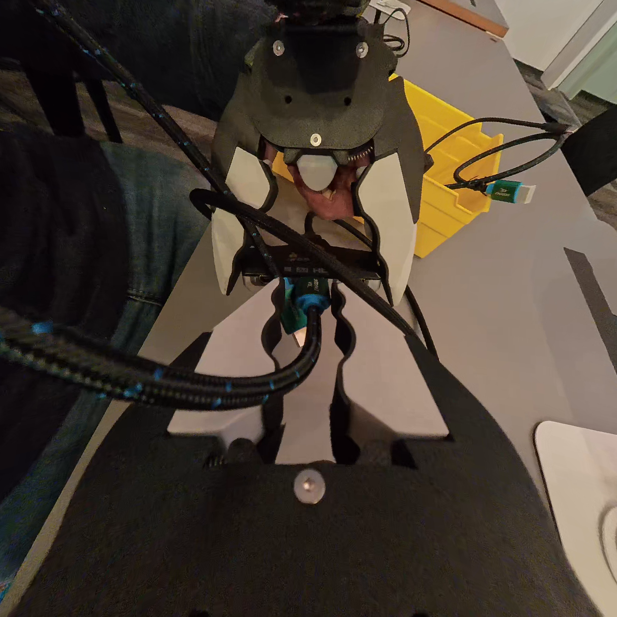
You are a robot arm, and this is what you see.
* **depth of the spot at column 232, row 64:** 20.6 centimeters
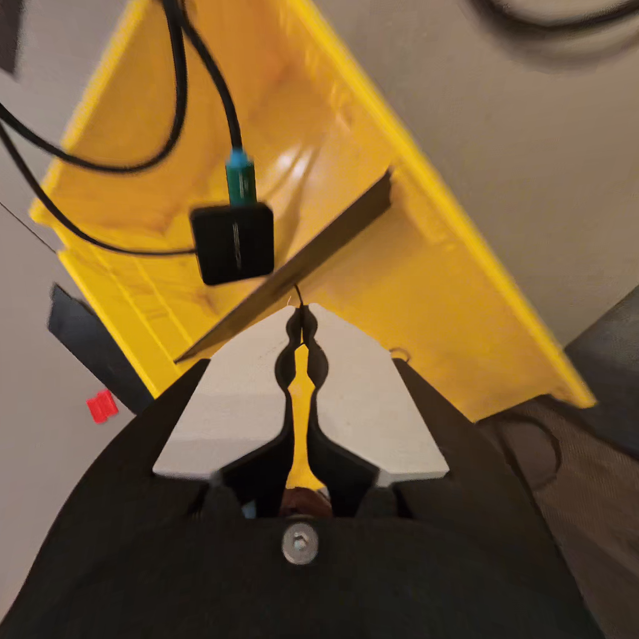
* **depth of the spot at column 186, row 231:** 29.0 centimeters
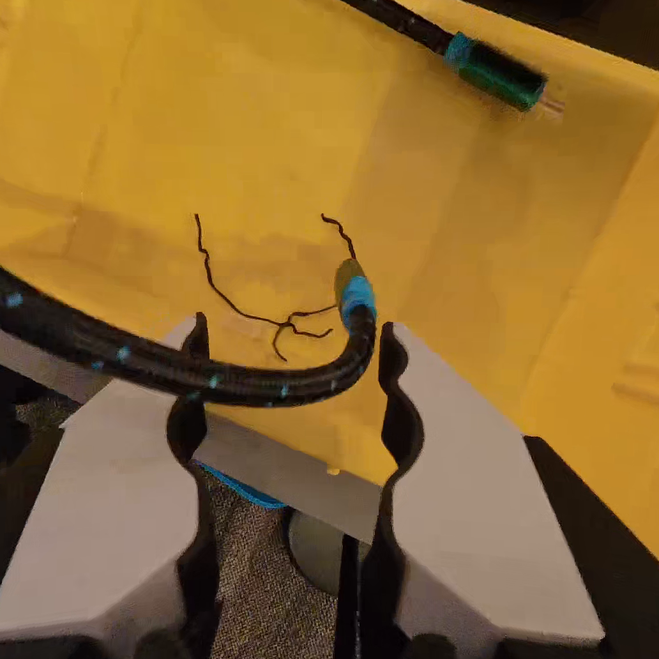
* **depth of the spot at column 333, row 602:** 92.4 centimeters
